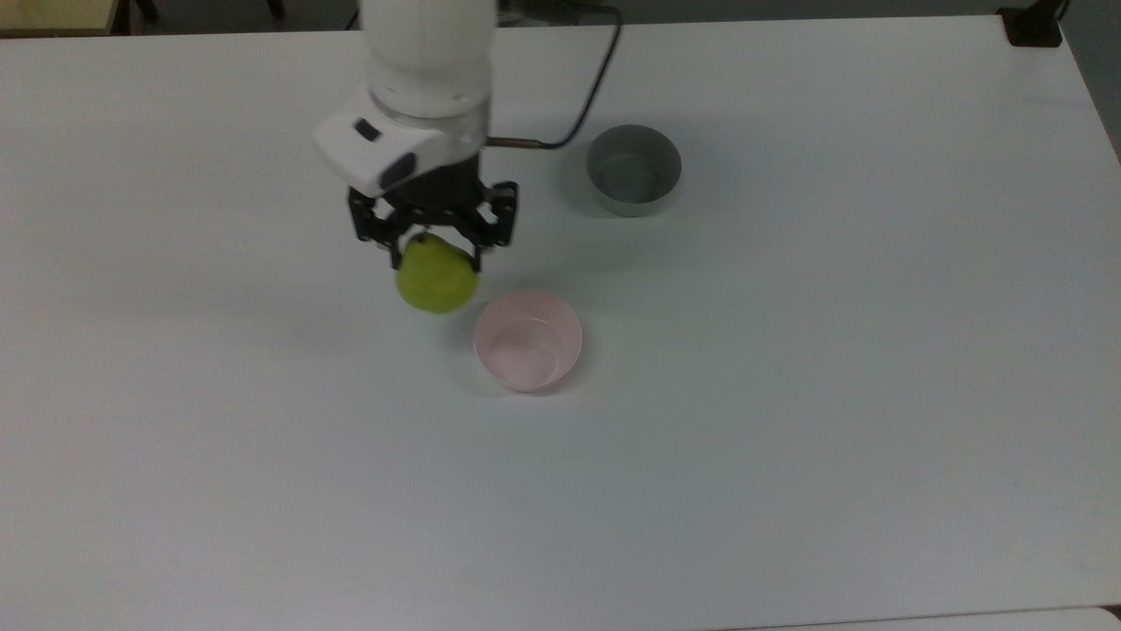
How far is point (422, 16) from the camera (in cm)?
46.1
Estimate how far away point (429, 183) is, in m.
0.592
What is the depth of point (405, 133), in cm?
53.3
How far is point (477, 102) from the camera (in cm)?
54.2
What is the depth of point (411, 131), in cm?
53.3
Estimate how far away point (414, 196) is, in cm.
60.6
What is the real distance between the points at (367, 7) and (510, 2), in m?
0.119
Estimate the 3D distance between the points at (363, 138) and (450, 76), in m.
0.078
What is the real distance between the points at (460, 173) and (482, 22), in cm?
13.5
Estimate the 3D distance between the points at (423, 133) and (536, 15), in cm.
12.5
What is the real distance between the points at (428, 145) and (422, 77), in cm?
5.3
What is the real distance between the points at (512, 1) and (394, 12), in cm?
11.8
